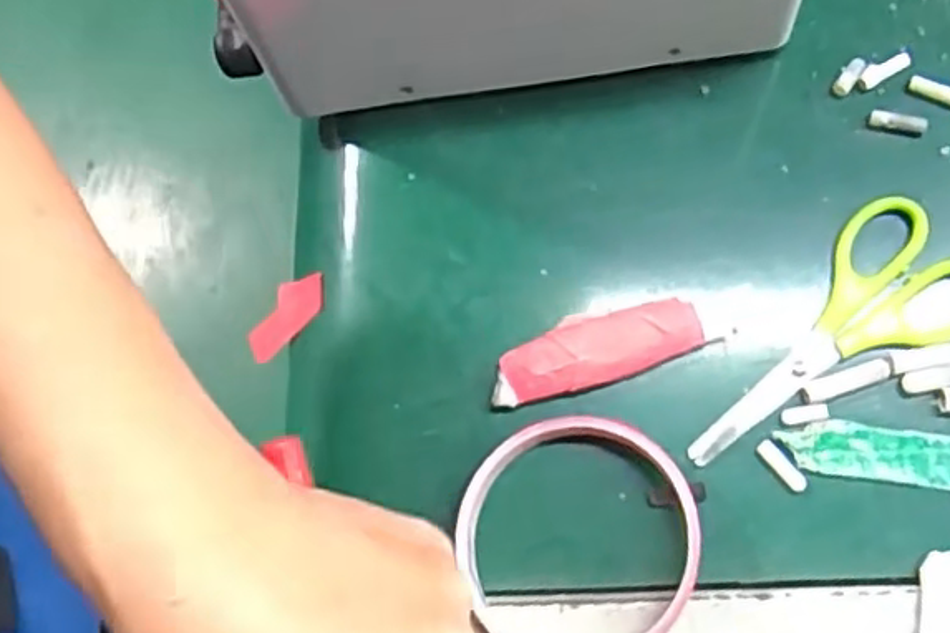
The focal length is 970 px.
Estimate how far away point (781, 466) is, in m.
0.350
